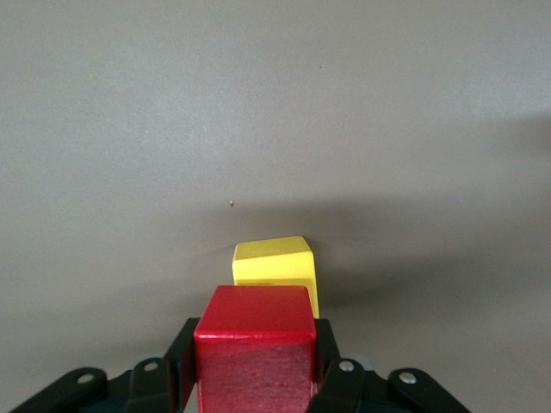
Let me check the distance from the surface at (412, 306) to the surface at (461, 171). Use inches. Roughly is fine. 4 in
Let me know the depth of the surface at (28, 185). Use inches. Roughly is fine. 9 in
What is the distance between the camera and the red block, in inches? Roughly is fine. 5 in
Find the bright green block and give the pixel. No bright green block in this image
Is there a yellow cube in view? Yes
